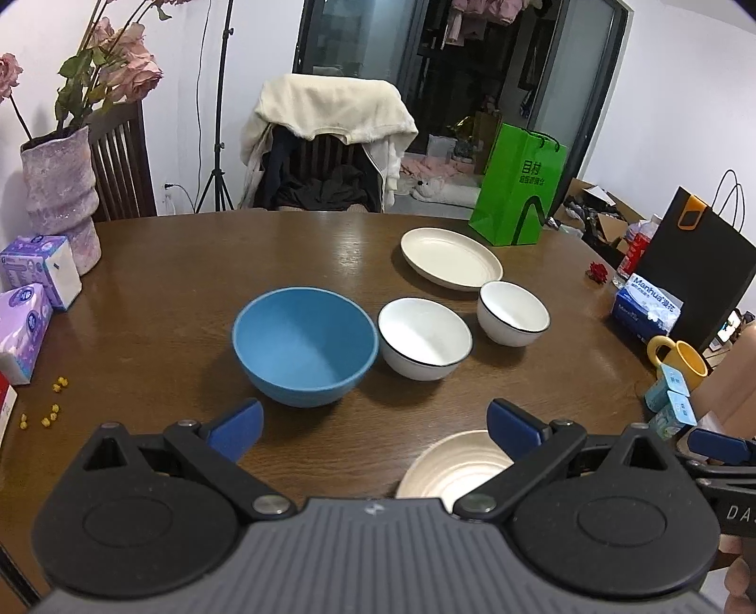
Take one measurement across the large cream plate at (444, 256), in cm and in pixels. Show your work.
Real span ≈ 19.9 cm
Edges: (400, 242), (501, 277)
Span in the image = √((501 - 400)² + (277 - 242)²) = 107 px
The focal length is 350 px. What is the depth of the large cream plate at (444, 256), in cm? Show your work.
Depth = focal length × real span / span in the image = 350 × 19.9 / 107 = 65.1 cm
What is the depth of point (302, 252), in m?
0.596
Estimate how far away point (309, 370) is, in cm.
40.3
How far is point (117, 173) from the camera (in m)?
0.730
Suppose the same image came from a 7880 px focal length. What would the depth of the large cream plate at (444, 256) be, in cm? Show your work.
Depth = focal length × real span / span in the image = 7880 × 19.9 / 107 = 1465.5 cm
